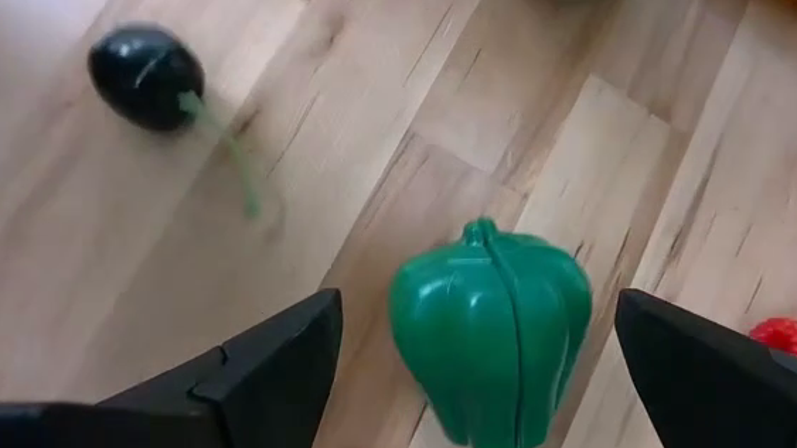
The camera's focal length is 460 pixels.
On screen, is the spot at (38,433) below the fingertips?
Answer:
Yes
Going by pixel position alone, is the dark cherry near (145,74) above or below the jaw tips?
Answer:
Above
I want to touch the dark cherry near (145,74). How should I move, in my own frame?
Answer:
82 mm left, 54 mm up and 18 mm forward
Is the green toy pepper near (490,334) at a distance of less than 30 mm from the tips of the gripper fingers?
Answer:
Yes
